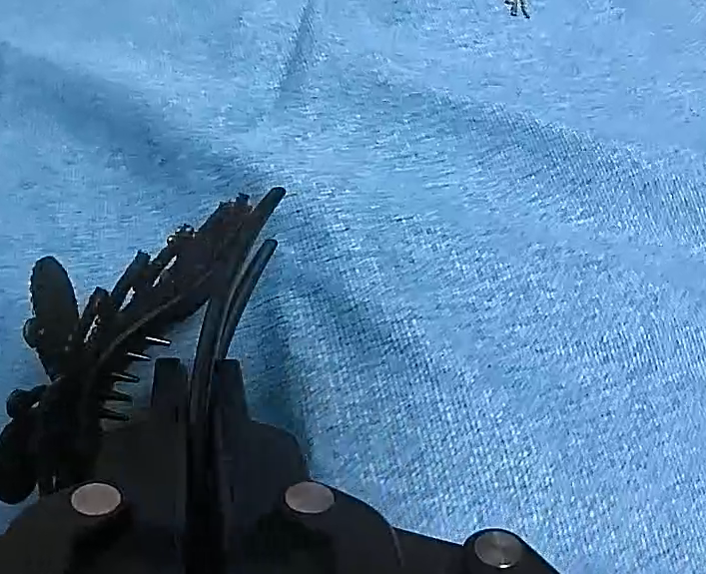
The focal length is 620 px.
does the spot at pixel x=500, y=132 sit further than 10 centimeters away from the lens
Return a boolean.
True

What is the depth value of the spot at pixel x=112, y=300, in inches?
5.0

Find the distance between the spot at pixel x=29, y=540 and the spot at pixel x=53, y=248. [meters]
0.124

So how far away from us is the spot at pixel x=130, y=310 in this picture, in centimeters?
12.5

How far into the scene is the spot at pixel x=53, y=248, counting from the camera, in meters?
0.169

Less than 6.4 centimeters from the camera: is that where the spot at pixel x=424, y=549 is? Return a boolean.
False

